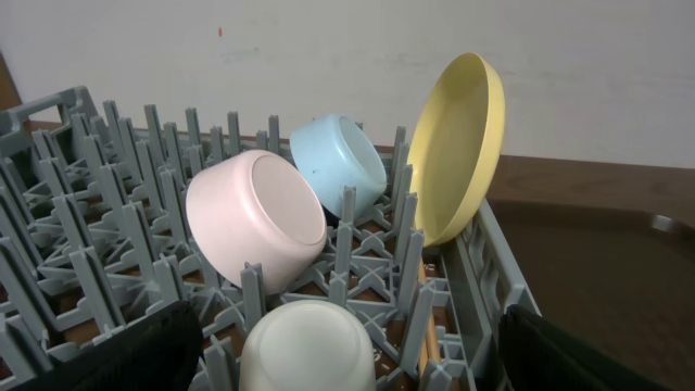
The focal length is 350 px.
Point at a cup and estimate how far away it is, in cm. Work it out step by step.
Pixel: (306, 347)
Edges: (244, 345), (371, 345)
Span in the image = 371 − 244 = 127 px
Actual span ≈ 5.5 cm
Depth = focal length × actual span / span in the image = 350 × 5.5 / 127 = 15.2 cm
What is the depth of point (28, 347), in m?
0.18
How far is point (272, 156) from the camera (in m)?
0.29
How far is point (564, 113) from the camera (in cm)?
58.5
